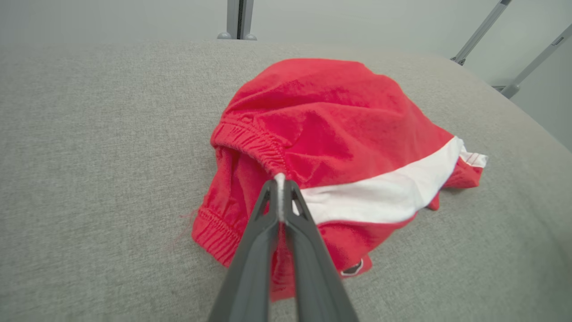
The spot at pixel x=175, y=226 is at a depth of 135 millimetres.
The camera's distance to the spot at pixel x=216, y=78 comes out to 235 millimetres.
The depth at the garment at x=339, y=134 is 123 millimetres.
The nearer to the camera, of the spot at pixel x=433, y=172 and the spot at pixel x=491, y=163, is the spot at pixel x=433, y=172.
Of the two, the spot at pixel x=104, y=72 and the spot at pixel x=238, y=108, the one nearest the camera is the spot at pixel x=238, y=108.
